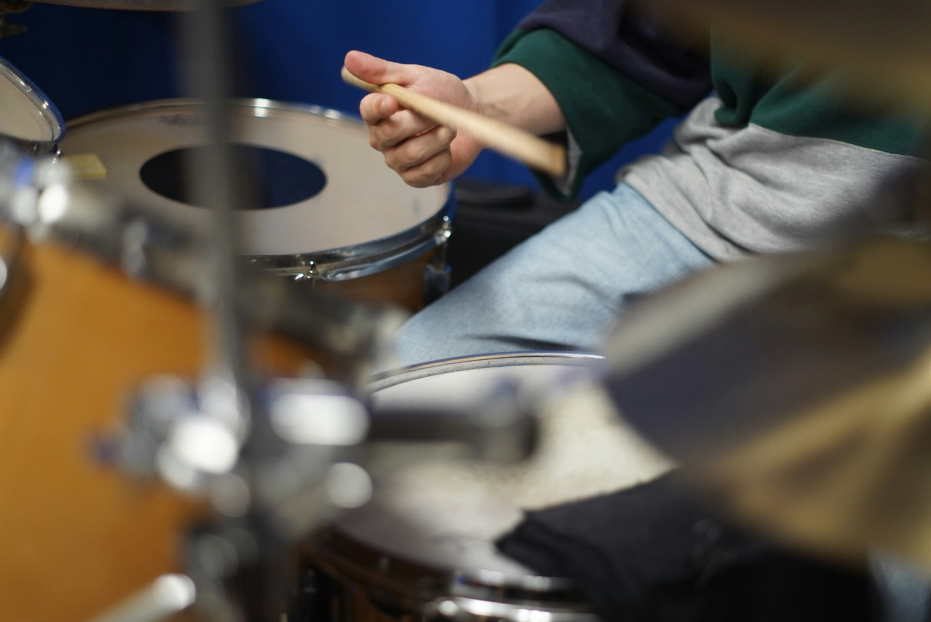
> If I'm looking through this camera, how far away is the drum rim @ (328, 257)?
Its depth is about 114.9 cm.
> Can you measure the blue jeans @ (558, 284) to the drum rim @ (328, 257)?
Estimated: 21.7 cm.
